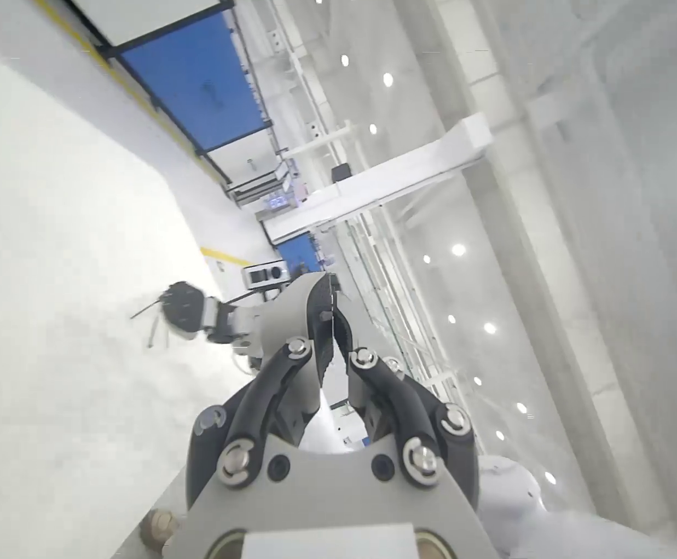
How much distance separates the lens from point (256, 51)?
375.4 centimetres

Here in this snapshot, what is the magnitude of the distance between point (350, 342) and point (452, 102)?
4.13 metres

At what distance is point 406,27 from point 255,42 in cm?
227.4

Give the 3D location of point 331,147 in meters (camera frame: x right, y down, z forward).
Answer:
(-0.134, -2.236, 4.090)

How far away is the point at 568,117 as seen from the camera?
97.56 inches

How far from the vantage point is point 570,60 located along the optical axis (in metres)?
2.30

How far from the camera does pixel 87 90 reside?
1.19 metres

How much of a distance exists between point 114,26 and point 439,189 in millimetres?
3707

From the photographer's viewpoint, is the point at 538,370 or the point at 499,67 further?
the point at 538,370

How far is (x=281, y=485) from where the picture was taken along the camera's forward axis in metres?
0.06

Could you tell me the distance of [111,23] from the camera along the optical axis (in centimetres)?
133.5

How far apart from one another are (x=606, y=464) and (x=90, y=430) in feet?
17.00

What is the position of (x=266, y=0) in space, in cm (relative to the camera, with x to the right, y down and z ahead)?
(-108.2, -414.2, 357.4)

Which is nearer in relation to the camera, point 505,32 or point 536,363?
point 505,32

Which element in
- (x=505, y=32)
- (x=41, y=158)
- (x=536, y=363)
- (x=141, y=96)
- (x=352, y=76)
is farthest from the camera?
(x=352, y=76)

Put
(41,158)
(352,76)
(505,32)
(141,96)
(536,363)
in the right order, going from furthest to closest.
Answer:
(352,76)
(536,363)
(505,32)
(141,96)
(41,158)

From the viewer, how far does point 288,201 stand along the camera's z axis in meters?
3.22

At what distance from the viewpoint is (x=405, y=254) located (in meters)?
4.60

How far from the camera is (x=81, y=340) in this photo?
254 mm

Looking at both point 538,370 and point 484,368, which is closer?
point 538,370

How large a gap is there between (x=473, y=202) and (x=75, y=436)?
4.07 meters

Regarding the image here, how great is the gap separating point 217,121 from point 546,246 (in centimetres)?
374.3

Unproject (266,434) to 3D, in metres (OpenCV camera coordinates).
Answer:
(-0.020, 0.042, 0.065)
